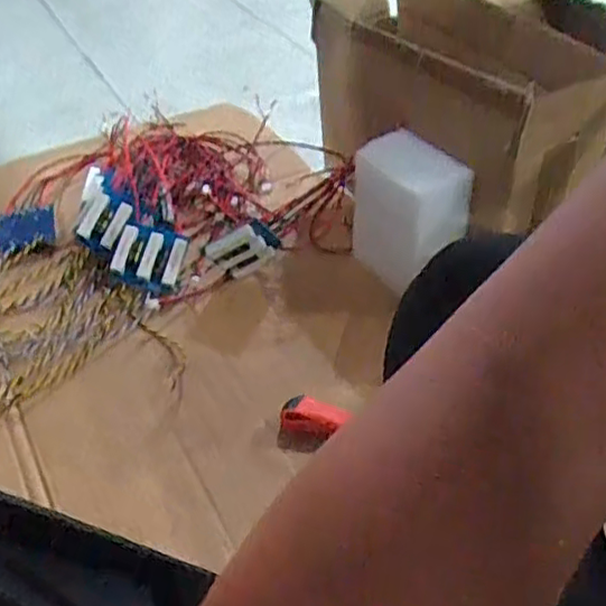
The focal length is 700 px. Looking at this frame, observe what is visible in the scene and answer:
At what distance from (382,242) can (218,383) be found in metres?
0.26

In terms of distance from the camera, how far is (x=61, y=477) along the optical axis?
0.64m

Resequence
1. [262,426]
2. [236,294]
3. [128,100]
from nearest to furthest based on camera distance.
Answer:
1. [262,426]
2. [236,294]
3. [128,100]

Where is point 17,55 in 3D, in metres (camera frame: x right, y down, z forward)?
(-0.572, -0.496, 1.399)

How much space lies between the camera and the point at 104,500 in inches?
24.36

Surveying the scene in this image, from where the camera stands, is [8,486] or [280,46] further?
[280,46]

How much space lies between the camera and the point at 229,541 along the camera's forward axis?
1.959 ft

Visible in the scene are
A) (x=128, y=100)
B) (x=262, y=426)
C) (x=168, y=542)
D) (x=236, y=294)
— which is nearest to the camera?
(x=168, y=542)

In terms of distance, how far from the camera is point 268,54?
124.3 centimetres

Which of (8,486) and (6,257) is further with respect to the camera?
(6,257)

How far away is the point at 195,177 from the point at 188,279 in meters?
0.21

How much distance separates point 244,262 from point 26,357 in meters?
0.26

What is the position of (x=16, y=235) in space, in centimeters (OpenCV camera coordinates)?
(-36.3, -8.5, 88.2)

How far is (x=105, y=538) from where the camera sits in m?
0.32

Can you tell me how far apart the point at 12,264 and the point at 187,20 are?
2.184ft

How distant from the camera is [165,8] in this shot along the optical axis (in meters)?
1.31

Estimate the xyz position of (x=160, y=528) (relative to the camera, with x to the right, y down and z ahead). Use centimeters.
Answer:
(-12.2, 19.4, 59.8)

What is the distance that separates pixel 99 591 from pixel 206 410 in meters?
0.39

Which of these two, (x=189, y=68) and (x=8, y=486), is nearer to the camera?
(x=8, y=486)

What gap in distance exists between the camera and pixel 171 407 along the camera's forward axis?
2.293ft

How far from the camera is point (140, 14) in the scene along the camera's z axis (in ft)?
4.35

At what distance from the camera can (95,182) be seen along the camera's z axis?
37.00 inches

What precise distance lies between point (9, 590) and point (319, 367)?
48.1 cm
